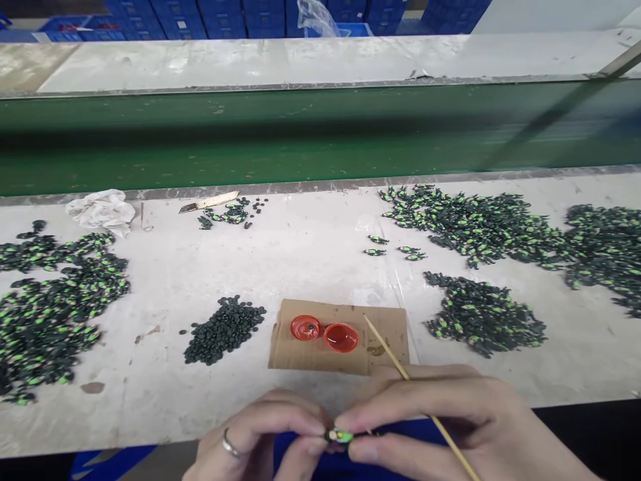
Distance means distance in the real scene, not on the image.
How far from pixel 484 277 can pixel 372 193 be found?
0.773ft

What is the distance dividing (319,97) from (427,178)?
0.389 meters

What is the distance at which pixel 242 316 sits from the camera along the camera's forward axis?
25.6 cm

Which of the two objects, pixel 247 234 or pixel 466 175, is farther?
pixel 466 175

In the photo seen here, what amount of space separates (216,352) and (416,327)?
25.4cm

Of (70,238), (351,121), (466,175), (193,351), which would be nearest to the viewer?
(193,351)

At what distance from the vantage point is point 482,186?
420 mm

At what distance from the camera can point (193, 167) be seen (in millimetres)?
369

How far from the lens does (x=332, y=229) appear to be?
0.339 metres

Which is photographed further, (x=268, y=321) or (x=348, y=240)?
(x=348, y=240)

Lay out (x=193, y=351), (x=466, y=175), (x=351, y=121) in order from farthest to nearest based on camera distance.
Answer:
(x=351, y=121) > (x=466, y=175) > (x=193, y=351)

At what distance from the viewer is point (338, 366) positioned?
250mm

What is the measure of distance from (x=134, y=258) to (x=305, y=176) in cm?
33.9

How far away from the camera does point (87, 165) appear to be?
34.7 centimetres

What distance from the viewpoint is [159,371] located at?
22.1 cm

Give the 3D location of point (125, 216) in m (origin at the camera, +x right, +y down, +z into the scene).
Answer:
(-0.312, -0.050, 0.292)

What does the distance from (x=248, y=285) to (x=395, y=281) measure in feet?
0.687

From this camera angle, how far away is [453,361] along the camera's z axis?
0.275 metres

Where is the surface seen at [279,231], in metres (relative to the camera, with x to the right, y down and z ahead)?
(-0.066, -0.019, 0.325)

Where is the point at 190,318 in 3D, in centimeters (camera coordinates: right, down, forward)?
(-16.9, 13.5, 24.8)

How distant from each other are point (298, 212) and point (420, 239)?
0.201 meters

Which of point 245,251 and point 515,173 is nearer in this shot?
point 245,251

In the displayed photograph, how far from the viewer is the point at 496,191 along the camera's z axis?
0.415 metres
